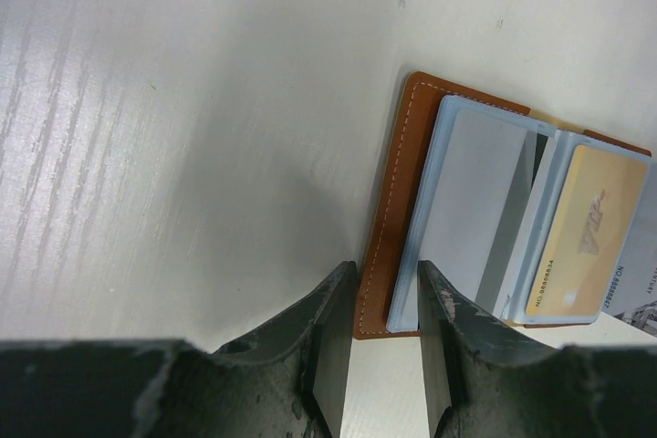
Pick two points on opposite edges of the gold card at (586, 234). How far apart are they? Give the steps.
Real size ≈ 8.3 cm
Edge pixels: (561, 316), (613, 152)
Apparent size = sqrt((613 - 561)^2 + (316 - 152)^2) = 172 px
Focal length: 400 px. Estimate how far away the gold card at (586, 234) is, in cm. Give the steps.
Distance = focal length * real size / apparent size = 400 * 8.3 / 172 = 19.3 cm
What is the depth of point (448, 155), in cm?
14.2
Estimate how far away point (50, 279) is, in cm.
10.3
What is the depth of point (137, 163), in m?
0.10
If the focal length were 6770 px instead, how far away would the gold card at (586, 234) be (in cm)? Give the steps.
Distance = focal length * real size / apparent size = 6770 * 8.3 / 172 = 326.7 cm
